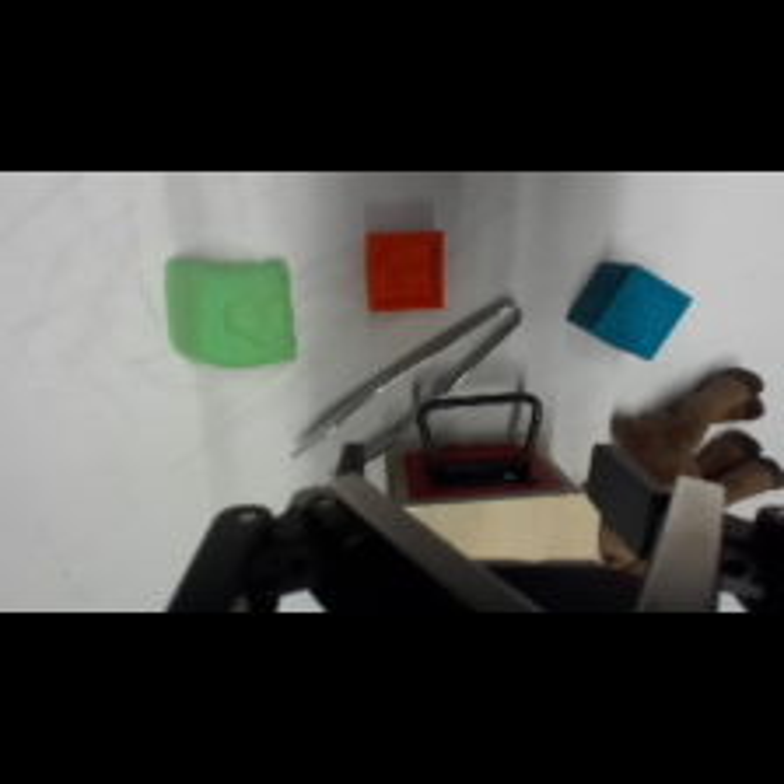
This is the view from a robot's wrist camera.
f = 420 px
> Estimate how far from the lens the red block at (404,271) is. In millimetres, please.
About 309 millimetres
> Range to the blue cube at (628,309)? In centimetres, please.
About 33.8 centimetres
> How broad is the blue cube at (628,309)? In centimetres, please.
About 7.5 centimetres
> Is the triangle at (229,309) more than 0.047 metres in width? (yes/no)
Yes
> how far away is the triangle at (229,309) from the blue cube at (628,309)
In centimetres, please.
About 31.1 centimetres
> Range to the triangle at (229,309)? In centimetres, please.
About 31.6 centimetres
